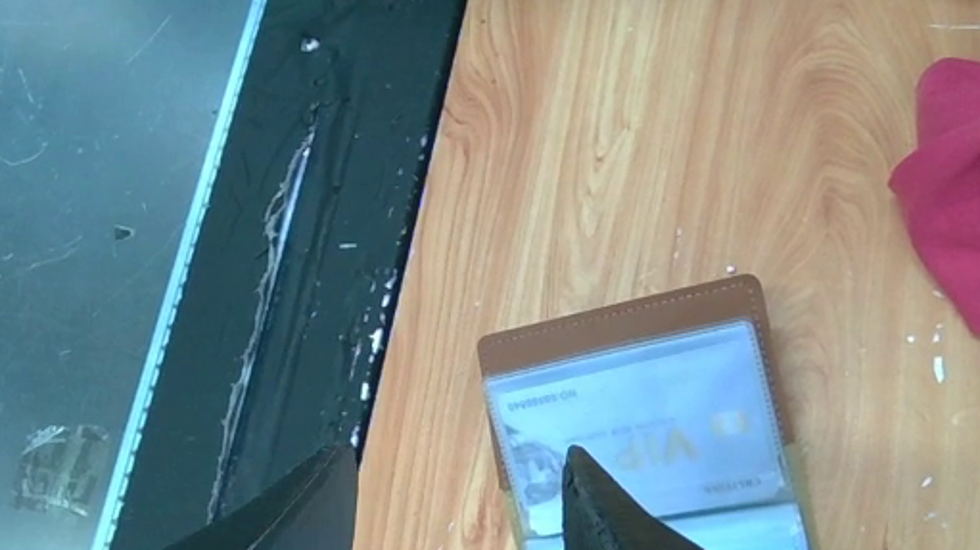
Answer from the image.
[request] If a tool sits on the left side of the thin credit card at pixel (656, 403) in the camera's view and pushes it sideways, will the thin credit card at pixel (656, 403) move away from the gripper?
[reply] yes
[request] On which side of the thin credit card at pixel (656, 403), left or right as the camera sees it, should a brace go so it doesn't tip when the gripper pulls it sideways?
[reply] left
